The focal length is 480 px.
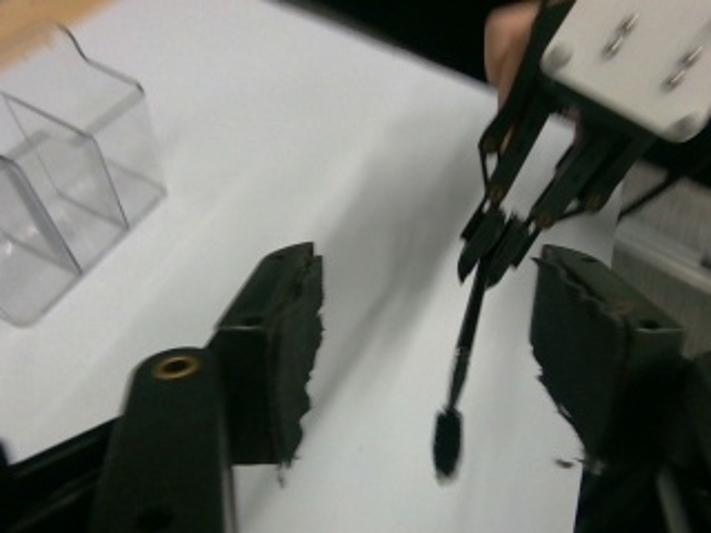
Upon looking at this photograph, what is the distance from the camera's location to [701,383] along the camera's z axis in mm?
64

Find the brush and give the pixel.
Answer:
(465,343)

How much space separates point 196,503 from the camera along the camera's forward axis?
49mm

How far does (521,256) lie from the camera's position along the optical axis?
0.234 metres

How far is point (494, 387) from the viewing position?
0.997 ft

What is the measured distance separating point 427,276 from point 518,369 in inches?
3.47

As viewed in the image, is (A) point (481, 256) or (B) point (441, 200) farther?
(B) point (441, 200)

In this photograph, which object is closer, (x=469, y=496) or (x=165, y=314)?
(x=469, y=496)

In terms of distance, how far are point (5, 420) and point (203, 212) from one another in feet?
0.536

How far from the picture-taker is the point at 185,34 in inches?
17.56

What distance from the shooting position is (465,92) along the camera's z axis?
1.541 ft

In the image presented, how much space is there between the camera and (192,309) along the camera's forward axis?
0.987 ft

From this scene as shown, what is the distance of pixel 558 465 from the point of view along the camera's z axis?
0.283 m

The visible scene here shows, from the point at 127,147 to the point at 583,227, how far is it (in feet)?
1.130

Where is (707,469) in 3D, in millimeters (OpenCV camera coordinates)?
(46, 27, 60)

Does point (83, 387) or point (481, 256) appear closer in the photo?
point (481, 256)

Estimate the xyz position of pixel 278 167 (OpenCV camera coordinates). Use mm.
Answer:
(-59, -76, 375)

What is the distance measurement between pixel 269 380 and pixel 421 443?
22.7cm
